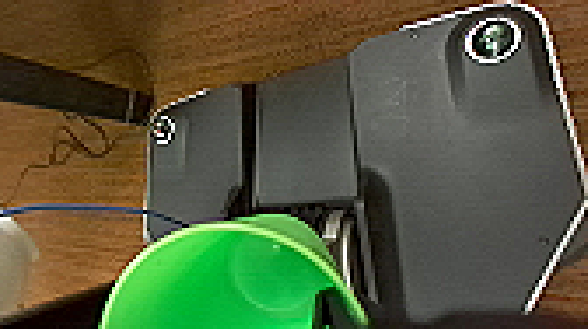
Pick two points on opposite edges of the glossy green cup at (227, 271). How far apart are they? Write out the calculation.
Real size: about 8.3 cm
Opposite edges: (124, 271), (337, 271)
Size in the image = 337 - 124 = 213 px
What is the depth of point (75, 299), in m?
0.23
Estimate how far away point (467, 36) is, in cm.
38.1
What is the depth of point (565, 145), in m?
0.33
